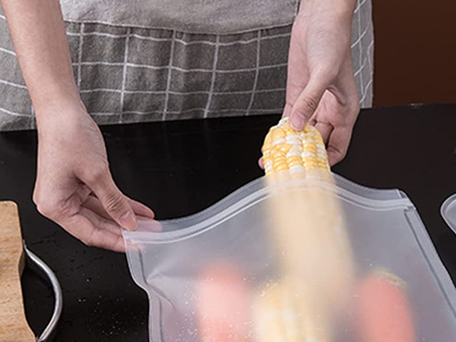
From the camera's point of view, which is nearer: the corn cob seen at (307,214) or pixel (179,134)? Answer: corn cob seen at (307,214)
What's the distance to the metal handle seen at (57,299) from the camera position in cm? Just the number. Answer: 104.9
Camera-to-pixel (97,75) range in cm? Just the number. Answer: 126.0
